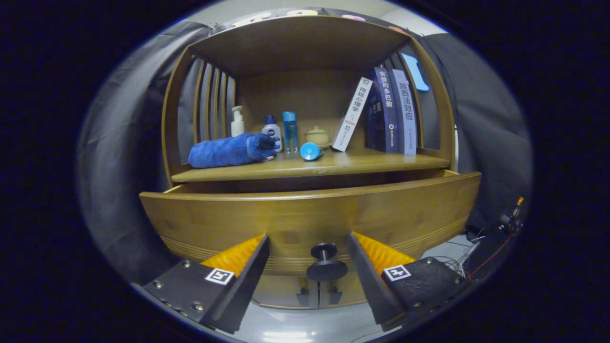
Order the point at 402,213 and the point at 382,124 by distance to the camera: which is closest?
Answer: point at 402,213
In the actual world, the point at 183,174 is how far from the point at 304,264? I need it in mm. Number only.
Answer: 276
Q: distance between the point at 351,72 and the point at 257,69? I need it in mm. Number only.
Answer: 363
